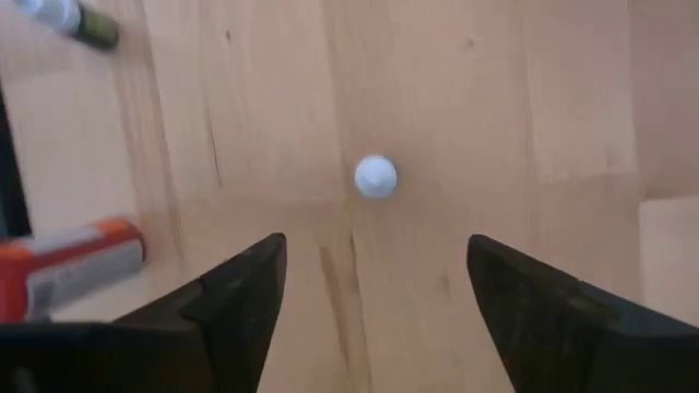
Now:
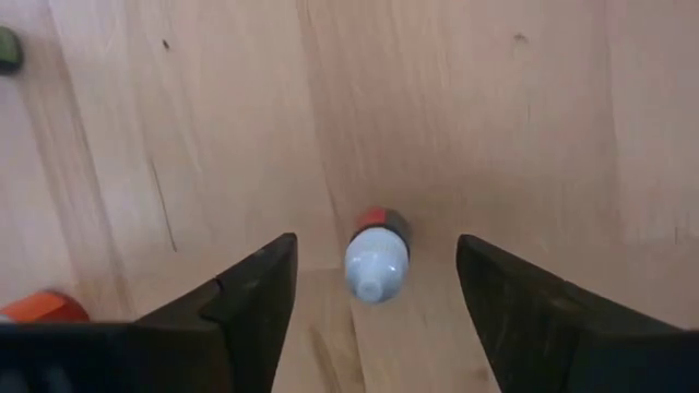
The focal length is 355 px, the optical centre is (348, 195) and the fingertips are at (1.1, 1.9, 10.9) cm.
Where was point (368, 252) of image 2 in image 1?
[372, 166]
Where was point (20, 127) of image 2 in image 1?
[108, 91]
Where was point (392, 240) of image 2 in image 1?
[386, 162]
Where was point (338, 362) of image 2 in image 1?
[340, 276]
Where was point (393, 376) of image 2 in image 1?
[381, 284]
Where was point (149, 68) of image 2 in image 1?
[213, 50]
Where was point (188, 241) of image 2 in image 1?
[231, 180]
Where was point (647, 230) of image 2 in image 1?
[553, 176]
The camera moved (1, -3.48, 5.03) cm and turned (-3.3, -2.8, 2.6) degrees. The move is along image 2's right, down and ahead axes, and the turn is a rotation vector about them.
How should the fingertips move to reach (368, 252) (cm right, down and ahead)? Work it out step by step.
Match in image 1: (372, 166)
Lens distortion: small
Corrected for the turn = (372, 166) rotated by (3.3, 2.8, -2.6) degrees = (388, 144)
Disparity in y = 144 - 252 = -108 px
Pixels from centre = 144 - 195 = -51 px
Depth = (focal length * move down - pixels from centre * move ahead) / disparity = (355 * (-3.48) - (-51) * 5.03) / (-108) = (-1235.4 - (-256.53)) / (-108) = -978.87 / (-108) = 9.1 cm
Right of the camera = (x - centre x) * depth / focal length = (368 - 348) * 9.1 / 355 = 0.5 cm
Down from the camera = (y - centre y) * depth / focal length = (252 - 195) * 9.1 / 355 = 1.5 cm
From the fingertips = (right, down, depth) - fingertips = (0.5, 1.5, 9.1) - (1.1, 1.9, 10.9) = (-0.6, -0.4, -1.8) cm
Would closing now pinch that exact spot? maybe
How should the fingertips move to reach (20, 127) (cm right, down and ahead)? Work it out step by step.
Match in image 1: (108, 91)
Lens distortion: small
Corrected for the turn = (108, 91) rotated by (3.3, 2.8, -2.6) degrees = (124, 83)
Disparity in x = 124 - 20 = 104 px
Pixels from centre = 124 - 348 = -224 px
Depth = (focal length * move right - pixels from centre * move ahead) / disparity = (355 * 1 - (-224) * 5.03) / 104 = (355 - (-1126.72)) / 104 = 1481.72 / 104 = 14.2 cm
Right of the camera ≈ -13.3 cm
Down from the camera ≈ -2.8 cm
From the fingertips = (right, down, depth) - fingertips = (-13.3, -2.8, 14.2) - (1.1, 1.9, 10.9) = (-14.4, -4.7, 3.3) cm
Would closing now pinch that exact spot? no
